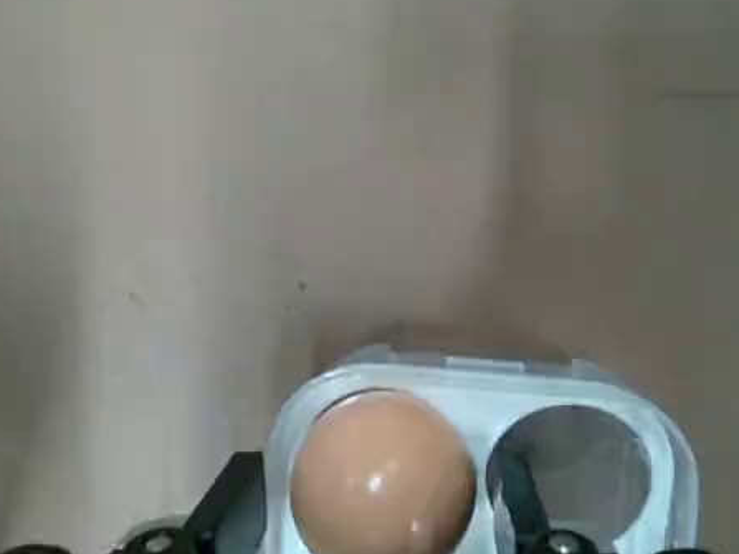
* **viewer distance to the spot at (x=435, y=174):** 0.18 meters
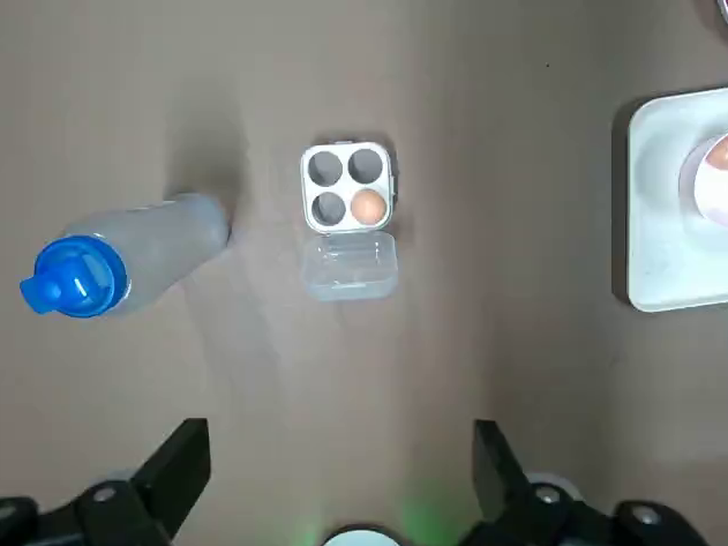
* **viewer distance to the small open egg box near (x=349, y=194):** 0.52 meters
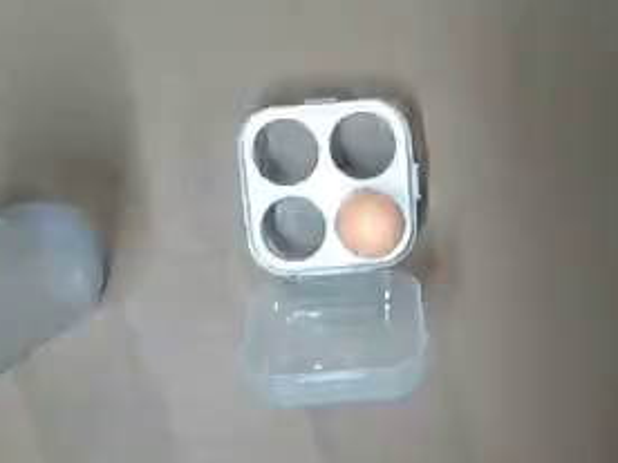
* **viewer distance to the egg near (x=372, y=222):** 0.51 meters
